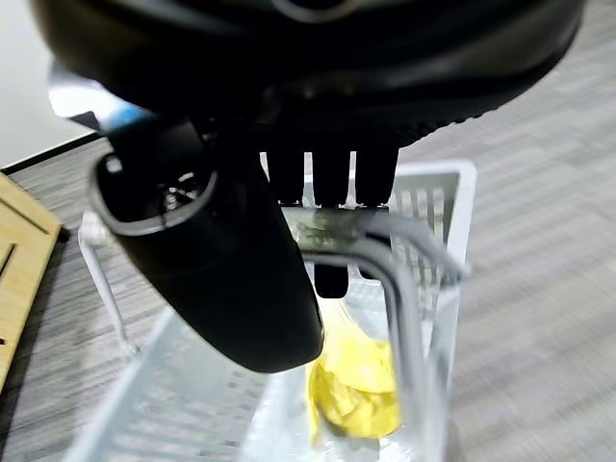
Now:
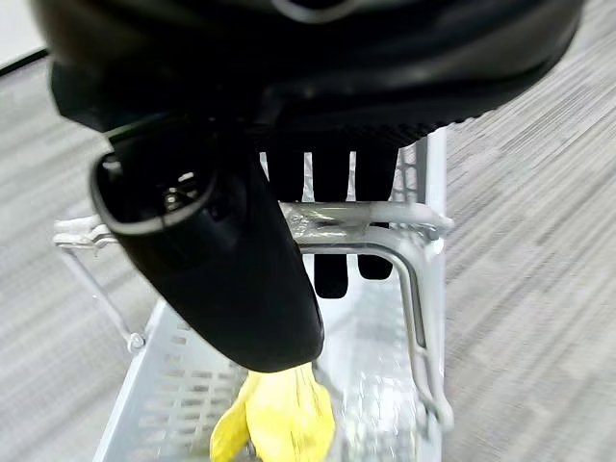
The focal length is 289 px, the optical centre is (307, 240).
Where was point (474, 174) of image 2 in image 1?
[604, 257]
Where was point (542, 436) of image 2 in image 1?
out of view
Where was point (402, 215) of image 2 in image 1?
moved
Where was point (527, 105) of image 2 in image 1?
out of view
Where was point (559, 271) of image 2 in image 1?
out of view
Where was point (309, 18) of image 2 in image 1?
on the gripper
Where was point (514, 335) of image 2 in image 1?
out of view
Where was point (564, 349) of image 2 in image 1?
out of view
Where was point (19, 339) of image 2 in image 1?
[117, 332]
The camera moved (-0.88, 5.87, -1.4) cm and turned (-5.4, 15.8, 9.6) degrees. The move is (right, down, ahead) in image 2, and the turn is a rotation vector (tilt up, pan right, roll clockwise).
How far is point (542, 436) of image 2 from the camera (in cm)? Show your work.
In image 1: out of view, so can't triangulate
Estimated depth ≈ 48.8 cm
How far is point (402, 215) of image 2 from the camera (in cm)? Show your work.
In image 1: it moved, so can't triangulate
Estimated depth ≈ 9.3 cm
